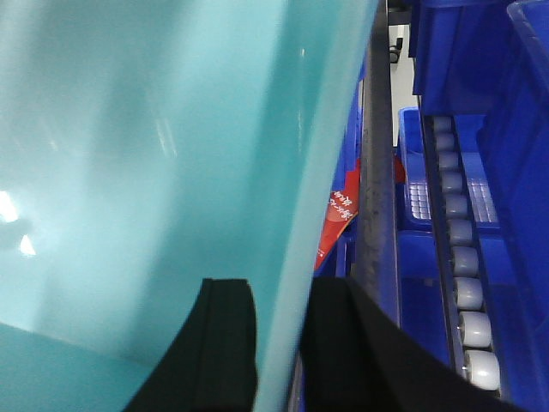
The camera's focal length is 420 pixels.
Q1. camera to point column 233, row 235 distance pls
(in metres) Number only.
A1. 0.231

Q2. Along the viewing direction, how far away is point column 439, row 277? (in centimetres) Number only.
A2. 44.8

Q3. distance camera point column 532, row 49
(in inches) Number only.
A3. 14.2

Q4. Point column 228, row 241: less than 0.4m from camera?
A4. Yes.

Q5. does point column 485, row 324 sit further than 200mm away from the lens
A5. Yes.

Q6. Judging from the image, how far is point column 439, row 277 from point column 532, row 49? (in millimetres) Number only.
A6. 232

